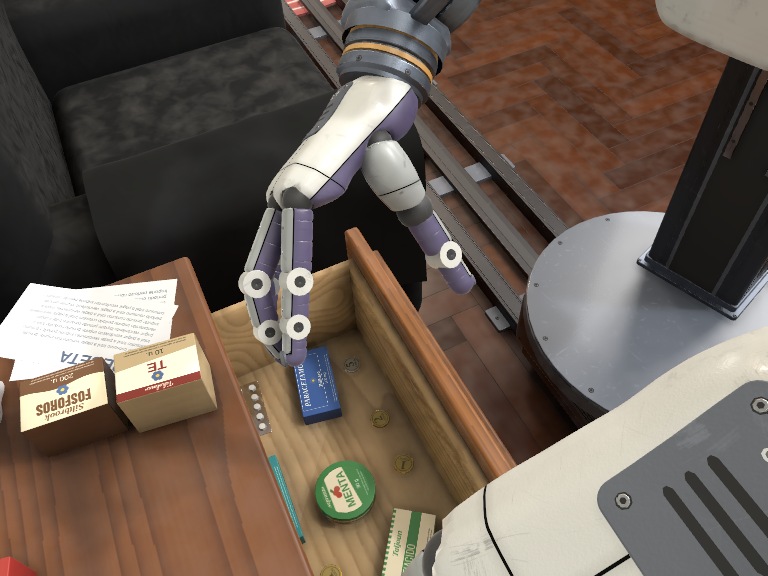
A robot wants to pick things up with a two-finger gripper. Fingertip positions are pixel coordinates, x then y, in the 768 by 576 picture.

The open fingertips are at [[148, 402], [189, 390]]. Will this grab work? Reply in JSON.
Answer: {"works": false, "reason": "too_narrow"}

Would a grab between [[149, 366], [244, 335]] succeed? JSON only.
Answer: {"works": false, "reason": "finger_hits_object"}

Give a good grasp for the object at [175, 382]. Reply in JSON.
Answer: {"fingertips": [[117, 410], [219, 378]]}

